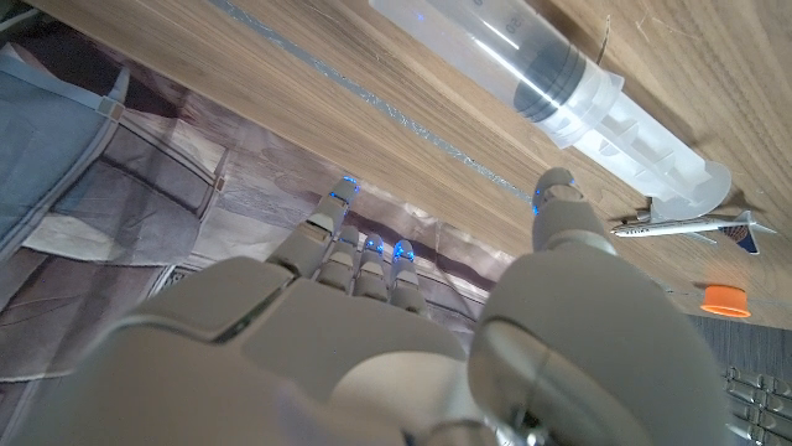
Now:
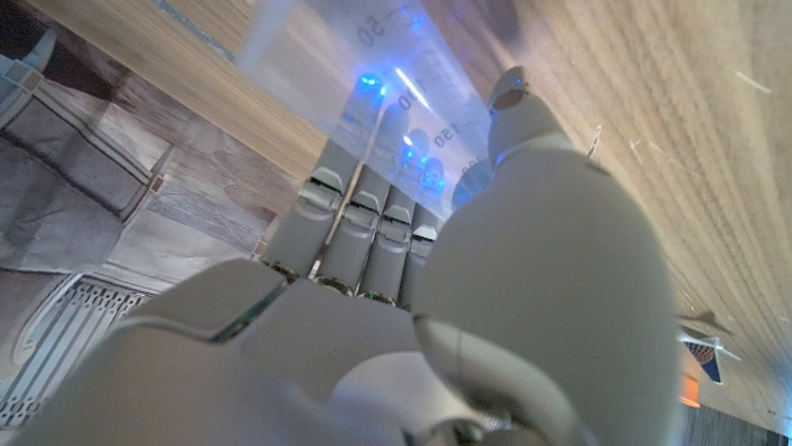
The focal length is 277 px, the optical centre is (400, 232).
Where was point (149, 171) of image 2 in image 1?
[212, 174]
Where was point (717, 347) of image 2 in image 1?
[750, 223]
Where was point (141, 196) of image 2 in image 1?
[210, 195]
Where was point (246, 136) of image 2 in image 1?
[289, 129]
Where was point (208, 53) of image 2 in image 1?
[266, 48]
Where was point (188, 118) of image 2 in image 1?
[237, 124]
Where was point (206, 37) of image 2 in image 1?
[267, 33]
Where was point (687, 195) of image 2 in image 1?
[692, 61]
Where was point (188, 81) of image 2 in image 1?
[242, 83]
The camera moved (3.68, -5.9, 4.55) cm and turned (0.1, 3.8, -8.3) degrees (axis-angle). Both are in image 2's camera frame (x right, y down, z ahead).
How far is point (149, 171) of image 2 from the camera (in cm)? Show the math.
Same point in image 1: (212, 174)
Lens distortion: small
Corrected for the turn = (212, 174) rotated by (-0.1, -3.8, 8.3) degrees = (195, 143)
Disparity in x = 195 - 149 = 46 px
Pixels from centre = 195 - 400 = -205 px
Depth = (focal length * move right - pixels from centre * move ahead) / disparity = (277 * 3.68 - (-205) * 4.55) / 46 = (1019.36 - (-932.75)) / 46 = 1952.11 / 46 = 42.4 cm
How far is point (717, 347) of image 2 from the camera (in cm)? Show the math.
Same point in image 1: (750, 223)
Lens distortion: small, but non-square pixels can throw off triangulation
Estimated depth ≈ 26.8 cm
